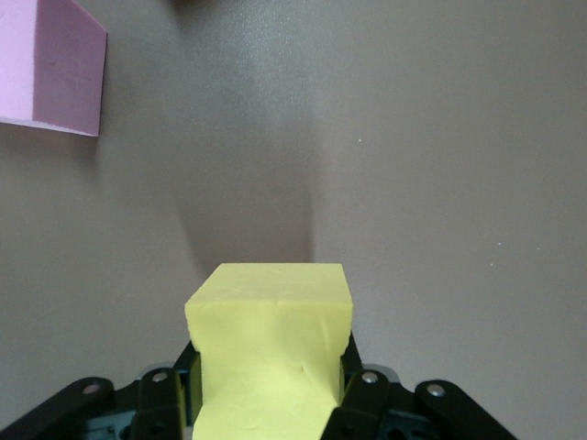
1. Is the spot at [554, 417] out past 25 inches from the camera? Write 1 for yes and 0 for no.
0
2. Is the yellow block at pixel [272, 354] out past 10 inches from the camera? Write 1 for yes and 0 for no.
0
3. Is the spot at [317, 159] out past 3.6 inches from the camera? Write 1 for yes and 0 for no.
1
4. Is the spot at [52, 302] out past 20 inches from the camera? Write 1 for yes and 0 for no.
0
